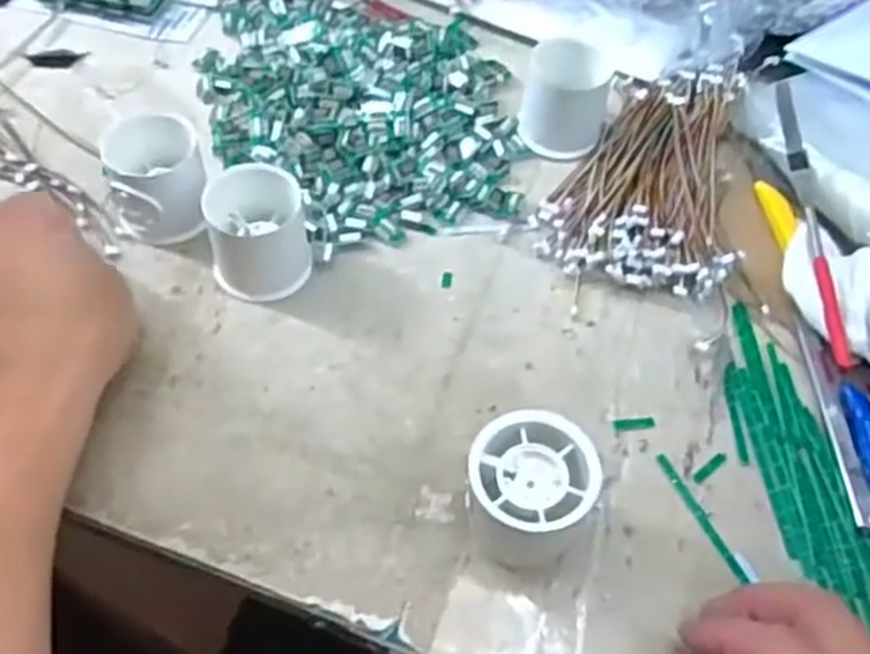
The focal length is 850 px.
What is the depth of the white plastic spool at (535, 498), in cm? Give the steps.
Edge pixels: (535, 409), (535, 568)
Physical size ~ 7.1 cm
Apparent size = 568 - 409 = 159 px
Depth = focal length * physical size / apparent size = 850 * 7.1 / 159 = 38.0 cm
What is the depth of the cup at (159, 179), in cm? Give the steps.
Edge pixels: (158, 112), (158, 246)
Physical size ~ 7.4 cm
Apparent size = 246 - 112 = 134 px
Depth = focal length * physical size / apparent size = 850 * 7.4 / 134 = 46.9 cm
